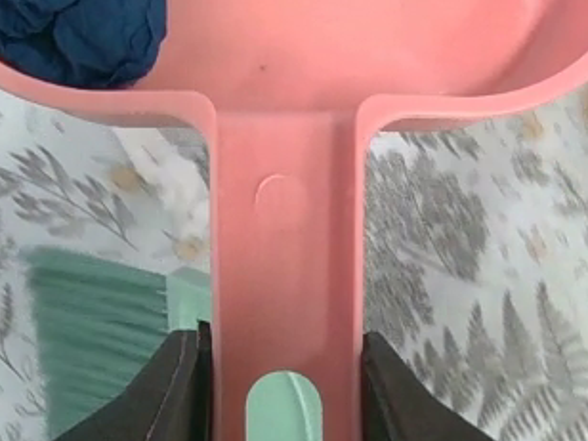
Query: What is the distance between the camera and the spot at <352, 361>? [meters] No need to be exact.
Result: 0.14 meters
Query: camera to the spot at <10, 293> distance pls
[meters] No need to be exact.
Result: 0.39 meters
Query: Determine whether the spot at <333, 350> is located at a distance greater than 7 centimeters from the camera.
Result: yes
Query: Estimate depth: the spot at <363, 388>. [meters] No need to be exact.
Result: 0.12 meters
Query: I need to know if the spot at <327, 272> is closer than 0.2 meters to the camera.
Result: yes
